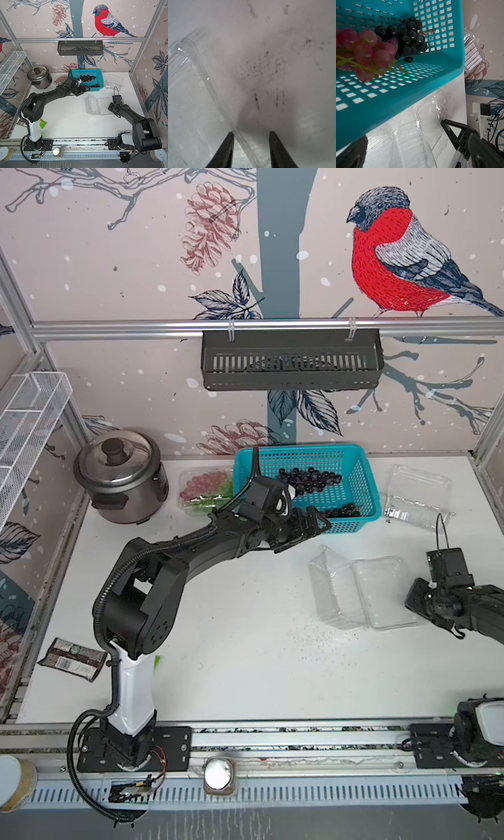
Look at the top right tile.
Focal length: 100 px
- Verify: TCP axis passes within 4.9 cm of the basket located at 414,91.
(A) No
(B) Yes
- B
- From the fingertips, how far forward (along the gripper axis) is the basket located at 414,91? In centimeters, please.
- 1.9 cm
